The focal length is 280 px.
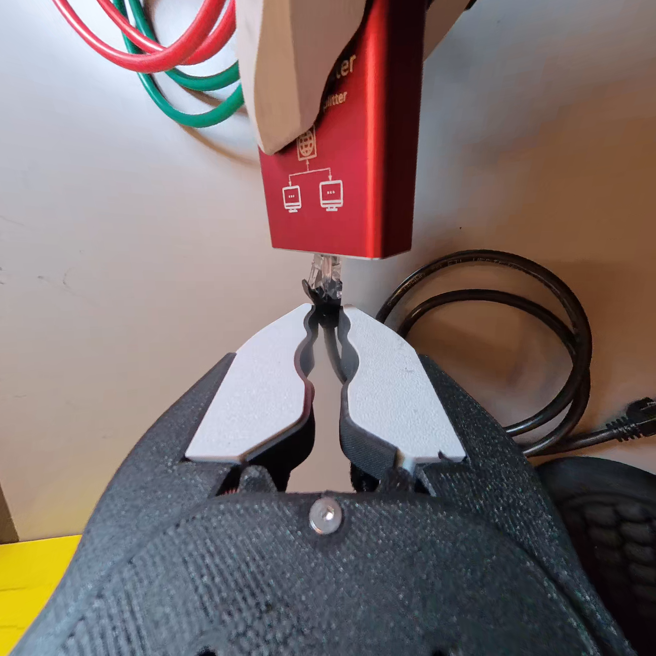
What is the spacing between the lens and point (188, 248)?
0.181 m

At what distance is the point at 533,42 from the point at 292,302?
0.174 meters

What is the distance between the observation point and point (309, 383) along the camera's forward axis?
0.274 ft

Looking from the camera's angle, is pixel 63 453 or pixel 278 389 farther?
pixel 63 453

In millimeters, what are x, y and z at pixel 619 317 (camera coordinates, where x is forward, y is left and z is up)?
(149, -159, 5)

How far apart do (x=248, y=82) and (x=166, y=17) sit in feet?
0.481

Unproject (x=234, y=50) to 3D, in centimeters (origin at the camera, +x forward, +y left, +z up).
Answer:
(14.9, 5.1, 15.1)

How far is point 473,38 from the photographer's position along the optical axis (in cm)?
13.2

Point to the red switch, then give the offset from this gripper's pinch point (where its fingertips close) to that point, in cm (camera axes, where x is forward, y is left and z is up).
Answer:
(355, 184), offset (-6.4, -0.8, 3.3)

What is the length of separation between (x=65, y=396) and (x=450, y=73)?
34.6cm

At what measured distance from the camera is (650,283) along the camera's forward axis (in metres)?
0.143

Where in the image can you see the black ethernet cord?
[582, 343]

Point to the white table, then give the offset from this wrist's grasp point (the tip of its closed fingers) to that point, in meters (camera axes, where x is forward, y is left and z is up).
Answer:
(106, 230), offset (0.043, 0.150, 0.057)

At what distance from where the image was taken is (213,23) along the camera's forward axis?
0.358 ft

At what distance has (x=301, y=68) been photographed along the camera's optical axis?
6.5 cm

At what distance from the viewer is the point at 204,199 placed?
171 millimetres

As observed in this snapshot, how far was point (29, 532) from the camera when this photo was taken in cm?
27.9

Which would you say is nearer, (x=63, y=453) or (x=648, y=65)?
(x=648, y=65)

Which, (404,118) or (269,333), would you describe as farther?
(269,333)

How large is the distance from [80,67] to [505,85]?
23.9 cm
